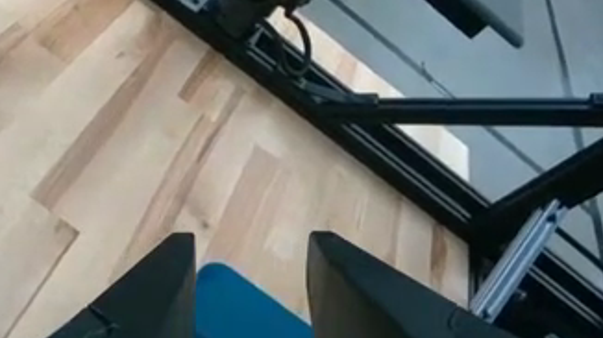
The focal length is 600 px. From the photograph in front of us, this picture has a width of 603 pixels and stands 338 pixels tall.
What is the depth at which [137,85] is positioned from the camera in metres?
0.511

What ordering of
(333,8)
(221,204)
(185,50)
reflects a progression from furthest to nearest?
1. (333,8)
2. (185,50)
3. (221,204)

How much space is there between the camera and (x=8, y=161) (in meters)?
0.390

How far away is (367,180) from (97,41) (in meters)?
0.314

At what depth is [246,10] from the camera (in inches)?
23.22

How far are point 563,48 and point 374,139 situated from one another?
3865 mm

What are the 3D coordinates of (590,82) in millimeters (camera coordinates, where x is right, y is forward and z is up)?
(1695, 3877, 524)

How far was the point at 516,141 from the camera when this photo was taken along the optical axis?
3164 mm

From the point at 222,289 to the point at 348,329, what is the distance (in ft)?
1.004

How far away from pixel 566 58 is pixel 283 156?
3.813 meters

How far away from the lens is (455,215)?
0.695 m

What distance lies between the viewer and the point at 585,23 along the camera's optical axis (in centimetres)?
452.1

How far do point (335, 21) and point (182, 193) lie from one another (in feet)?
7.572

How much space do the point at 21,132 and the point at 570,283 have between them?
2.112 ft

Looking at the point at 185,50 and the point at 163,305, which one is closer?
the point at 163,305

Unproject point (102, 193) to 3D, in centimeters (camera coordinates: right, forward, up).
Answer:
(-14.8, 42.8, -1.8)

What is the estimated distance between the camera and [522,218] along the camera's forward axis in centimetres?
67.3

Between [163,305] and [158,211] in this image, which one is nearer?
[163,305]

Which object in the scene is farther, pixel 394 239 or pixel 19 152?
pixel 394 239

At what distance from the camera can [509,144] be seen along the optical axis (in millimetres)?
3088

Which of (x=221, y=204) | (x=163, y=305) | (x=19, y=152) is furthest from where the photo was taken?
(x=221, y=204)

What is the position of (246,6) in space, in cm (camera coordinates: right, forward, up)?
(-5.5, 58.9, 16.1)

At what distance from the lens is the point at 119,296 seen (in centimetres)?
7.6
